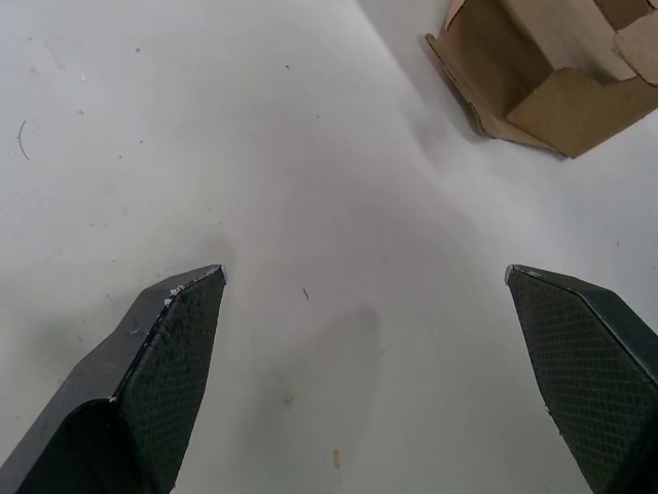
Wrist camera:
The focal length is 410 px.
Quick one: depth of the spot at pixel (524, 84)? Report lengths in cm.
19.3

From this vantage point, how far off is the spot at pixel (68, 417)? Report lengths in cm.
5.3

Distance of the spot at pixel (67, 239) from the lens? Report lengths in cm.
10.1

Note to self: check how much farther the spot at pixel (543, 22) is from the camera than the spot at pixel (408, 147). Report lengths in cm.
4.7

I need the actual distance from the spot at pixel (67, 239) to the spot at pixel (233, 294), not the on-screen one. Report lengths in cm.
4.4

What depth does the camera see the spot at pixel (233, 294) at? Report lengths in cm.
11.1

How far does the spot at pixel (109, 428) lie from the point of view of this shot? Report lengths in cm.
5.6

